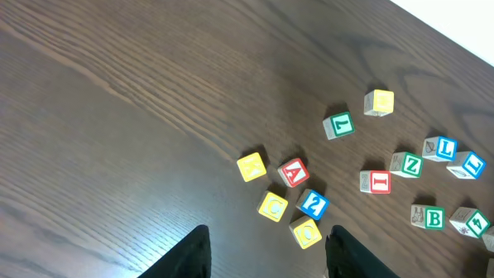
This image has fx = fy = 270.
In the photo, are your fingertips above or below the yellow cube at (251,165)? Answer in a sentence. In the photo, the fingertips are below the yellow cube at (251,165).
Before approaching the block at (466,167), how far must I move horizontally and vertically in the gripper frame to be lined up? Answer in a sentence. The alignment correction needed for the block at (466,167) in gripper coordinates is 290 millimetres right and 126 millimetres down.
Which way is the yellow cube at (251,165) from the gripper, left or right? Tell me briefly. Looks like left.
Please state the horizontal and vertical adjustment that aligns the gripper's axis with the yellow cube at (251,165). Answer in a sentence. The gripper should go 20 millimetres left and 104 millimetres down.
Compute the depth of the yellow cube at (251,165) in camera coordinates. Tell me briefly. 349 millimetres from the camera.
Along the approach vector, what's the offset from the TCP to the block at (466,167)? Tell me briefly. About 263 millimetres, forward only.
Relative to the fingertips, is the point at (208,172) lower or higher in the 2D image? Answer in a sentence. The point at (208,172) is higher in the 2D image.
